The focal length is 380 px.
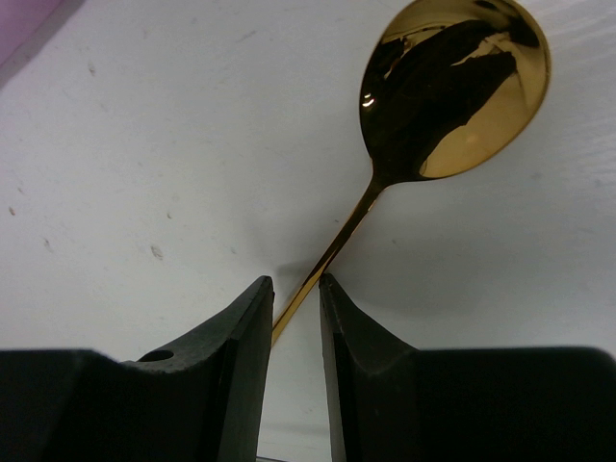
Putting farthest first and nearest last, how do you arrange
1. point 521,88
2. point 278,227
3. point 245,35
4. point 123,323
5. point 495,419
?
point 123,323 > point 278,227 > point 245,35 > point 521,88 > point 495,419

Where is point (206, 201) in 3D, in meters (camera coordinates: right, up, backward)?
(-0.042, 0.013, -0.154)

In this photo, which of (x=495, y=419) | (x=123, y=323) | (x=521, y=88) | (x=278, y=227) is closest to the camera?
(x=495, y=419)

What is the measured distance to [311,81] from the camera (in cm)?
11.4

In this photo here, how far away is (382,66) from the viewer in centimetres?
10.3

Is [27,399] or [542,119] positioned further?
[542,119]

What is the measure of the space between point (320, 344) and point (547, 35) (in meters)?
0.137

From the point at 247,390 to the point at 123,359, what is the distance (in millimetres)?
197

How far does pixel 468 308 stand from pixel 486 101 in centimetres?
7.1

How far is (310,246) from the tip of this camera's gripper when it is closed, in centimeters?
1.6

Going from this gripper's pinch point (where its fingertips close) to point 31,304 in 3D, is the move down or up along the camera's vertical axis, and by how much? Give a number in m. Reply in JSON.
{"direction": "down", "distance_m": 0.031}

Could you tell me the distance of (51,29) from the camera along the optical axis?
13.9 cm

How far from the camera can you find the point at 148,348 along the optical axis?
233 millimetres

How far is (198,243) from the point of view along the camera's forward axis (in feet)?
0.552

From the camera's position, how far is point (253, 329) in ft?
0.339

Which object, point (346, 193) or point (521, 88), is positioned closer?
point (521, 88)

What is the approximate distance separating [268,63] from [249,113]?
1.8 cm

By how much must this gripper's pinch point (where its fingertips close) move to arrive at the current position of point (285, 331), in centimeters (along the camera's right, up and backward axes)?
(-0.6, -2.6, -2.6)

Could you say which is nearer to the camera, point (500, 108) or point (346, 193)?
point (500, 108)

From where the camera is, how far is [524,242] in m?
0.114

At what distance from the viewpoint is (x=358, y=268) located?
0.466ft

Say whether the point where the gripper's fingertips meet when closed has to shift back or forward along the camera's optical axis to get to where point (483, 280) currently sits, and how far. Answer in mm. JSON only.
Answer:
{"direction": "back", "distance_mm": 24}

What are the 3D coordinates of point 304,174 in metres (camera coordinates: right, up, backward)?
(-0.002, 0.020, -0.131)

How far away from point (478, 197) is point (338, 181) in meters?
0.044

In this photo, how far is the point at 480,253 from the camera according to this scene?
0.121 metres

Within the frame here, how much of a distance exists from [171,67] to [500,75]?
0.102 metres

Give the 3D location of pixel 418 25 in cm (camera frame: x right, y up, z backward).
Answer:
(2.7, 5.3, -9.5)
